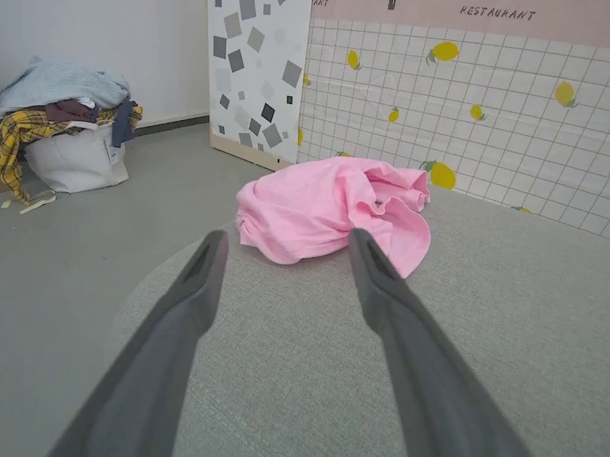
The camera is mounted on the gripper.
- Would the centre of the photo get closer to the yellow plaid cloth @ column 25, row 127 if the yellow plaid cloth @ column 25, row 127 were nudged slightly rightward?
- Yes.
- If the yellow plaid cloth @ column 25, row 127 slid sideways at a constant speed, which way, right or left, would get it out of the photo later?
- Right.
